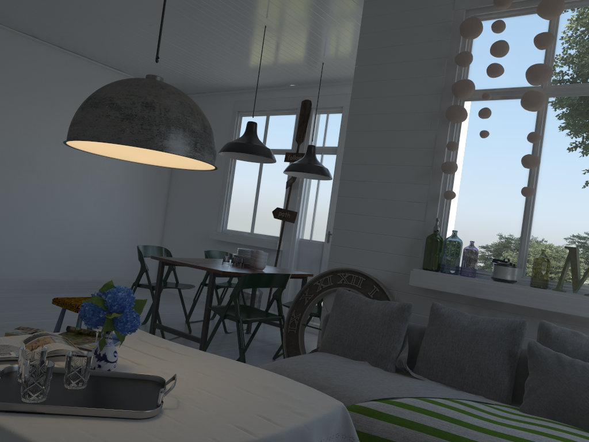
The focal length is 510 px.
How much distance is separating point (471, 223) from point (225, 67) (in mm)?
4952

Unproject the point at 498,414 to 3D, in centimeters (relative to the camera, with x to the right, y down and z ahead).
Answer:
(111, 101, 278)

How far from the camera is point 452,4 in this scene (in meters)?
4.12

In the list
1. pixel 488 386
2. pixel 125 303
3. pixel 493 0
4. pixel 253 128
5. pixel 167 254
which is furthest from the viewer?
pixel 167 254

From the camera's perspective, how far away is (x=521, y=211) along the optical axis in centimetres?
373

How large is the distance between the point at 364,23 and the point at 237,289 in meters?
2.63

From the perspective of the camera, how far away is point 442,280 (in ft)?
12.5

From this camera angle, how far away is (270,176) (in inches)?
325

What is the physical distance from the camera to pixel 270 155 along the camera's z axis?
5.53 m

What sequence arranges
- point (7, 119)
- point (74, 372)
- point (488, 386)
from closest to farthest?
point (74, 372)
point (488, 386)
point (7, 119)

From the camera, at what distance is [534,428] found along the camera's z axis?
8.50 feet

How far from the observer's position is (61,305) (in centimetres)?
421

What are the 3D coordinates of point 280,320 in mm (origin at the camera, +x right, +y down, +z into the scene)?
(-130, 867, 4914)

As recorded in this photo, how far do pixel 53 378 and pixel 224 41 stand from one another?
18.0ft

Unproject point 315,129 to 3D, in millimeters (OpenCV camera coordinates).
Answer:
(321, -1536, 7801)

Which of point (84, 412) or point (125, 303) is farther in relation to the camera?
point (125, 303)

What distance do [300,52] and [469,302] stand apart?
4.09 metres

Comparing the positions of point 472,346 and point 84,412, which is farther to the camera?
point 472,346

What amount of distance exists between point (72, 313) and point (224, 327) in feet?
6.23

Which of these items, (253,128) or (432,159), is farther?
(253,128)

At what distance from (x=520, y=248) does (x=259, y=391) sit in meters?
2.48

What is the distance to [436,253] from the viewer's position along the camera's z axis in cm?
691

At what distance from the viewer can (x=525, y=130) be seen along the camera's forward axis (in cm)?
377
